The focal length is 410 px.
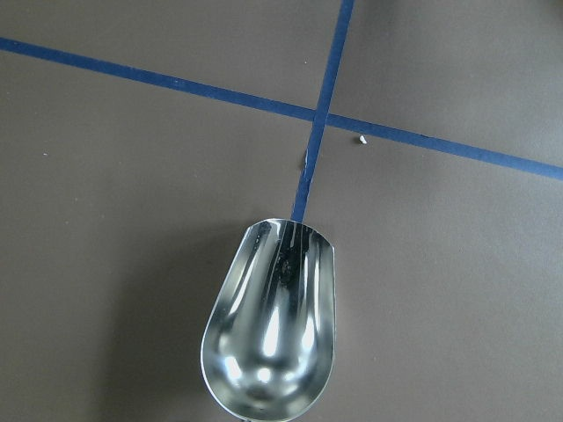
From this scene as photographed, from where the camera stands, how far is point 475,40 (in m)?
0.344

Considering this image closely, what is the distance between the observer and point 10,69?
13.25 inches

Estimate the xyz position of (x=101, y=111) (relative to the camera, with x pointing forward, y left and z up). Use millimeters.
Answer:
(338, 150, 82)

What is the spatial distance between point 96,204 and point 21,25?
0.162 meters

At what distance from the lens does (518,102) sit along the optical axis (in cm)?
34.4

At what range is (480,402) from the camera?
0.340 meters

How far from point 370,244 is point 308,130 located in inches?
4.29

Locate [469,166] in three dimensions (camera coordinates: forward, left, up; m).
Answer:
(0.343, -0.157, 0.036)

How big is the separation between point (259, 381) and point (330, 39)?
0.932 feet

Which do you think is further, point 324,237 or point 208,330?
point 324,237

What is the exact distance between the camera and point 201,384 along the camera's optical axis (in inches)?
13.19

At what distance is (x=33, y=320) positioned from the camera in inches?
13.14

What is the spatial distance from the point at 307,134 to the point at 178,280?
0.162 m

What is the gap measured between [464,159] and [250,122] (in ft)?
0.601

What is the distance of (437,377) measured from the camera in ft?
1.115

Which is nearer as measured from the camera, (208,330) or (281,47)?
(208,330)

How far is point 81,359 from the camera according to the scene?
13.15 inches

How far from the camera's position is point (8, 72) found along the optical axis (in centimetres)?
33.6

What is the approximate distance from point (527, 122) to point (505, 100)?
26 millimetres

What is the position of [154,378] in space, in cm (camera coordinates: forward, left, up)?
(33.5, 10.6, -13.9)
